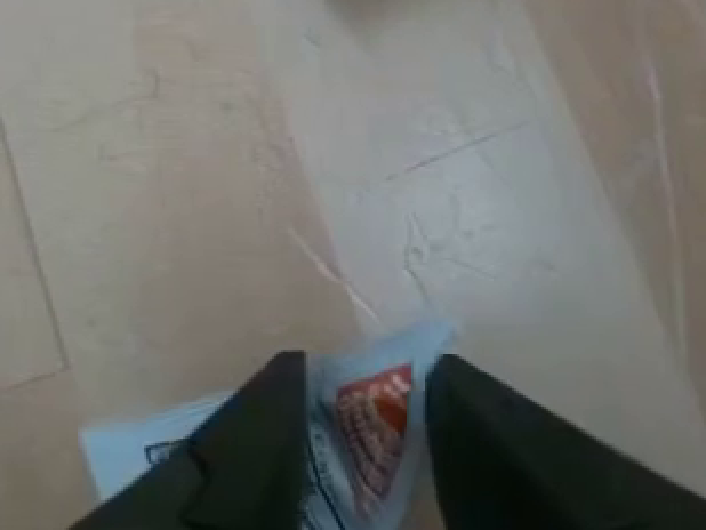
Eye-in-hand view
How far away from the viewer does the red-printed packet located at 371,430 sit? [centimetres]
About 11.2cm.
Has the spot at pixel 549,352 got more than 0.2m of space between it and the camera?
nope
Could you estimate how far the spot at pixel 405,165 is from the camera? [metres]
Estimated at 0.119m.
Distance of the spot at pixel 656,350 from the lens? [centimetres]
Its depth is about 11.8cm.
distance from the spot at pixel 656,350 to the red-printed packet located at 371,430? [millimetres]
I get 46mm.
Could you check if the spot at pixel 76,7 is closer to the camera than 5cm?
nope
